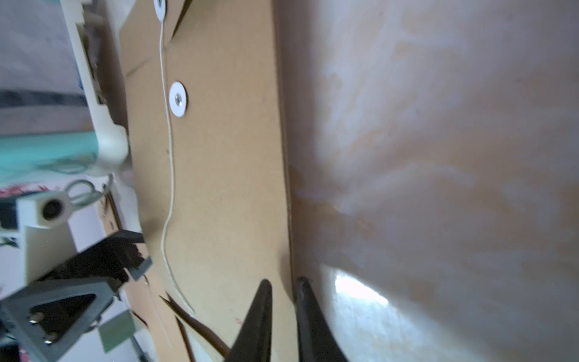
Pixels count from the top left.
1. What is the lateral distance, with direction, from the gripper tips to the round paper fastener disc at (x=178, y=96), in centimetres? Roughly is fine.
8cm left
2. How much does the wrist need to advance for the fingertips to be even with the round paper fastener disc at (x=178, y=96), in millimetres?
93mm
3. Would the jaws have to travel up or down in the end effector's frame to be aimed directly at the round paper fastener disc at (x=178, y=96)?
up
